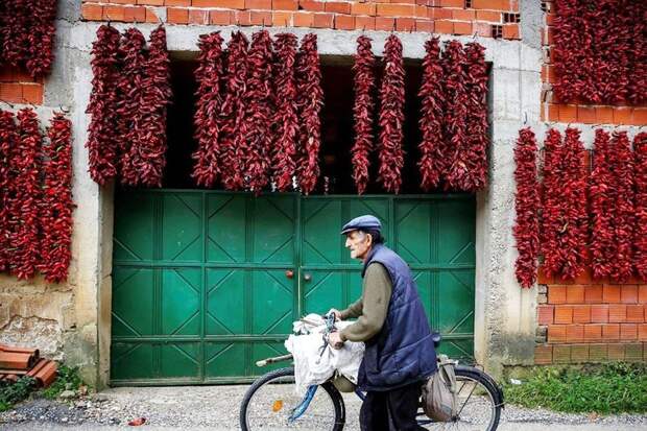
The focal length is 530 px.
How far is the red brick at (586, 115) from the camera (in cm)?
562.9
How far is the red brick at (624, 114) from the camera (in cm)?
568.8
